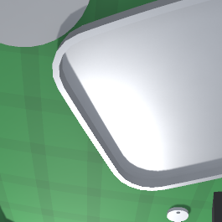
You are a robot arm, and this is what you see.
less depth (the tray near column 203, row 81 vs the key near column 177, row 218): the tray
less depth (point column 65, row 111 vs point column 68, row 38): point column 68, row 38
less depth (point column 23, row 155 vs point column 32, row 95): point column 32, row 95
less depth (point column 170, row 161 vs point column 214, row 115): point column 214, row 115
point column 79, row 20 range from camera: 20 cm
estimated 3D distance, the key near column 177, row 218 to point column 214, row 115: 13 cm
